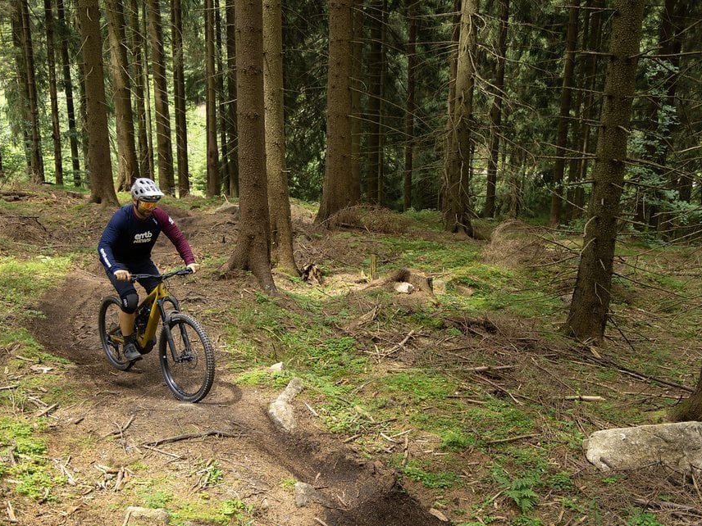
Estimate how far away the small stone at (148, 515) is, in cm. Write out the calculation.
Edge pixels: (126, 509), (169, 518)
Actual size ≈ 34.9 cm
Apparent size = √((169 − 126)² + (518 − 509)²) = 44 px
Focal length ≈ 540 px
Depth = focal length × actual size / apparent size = 540 × 34.9 / 44 = 428.3 cm
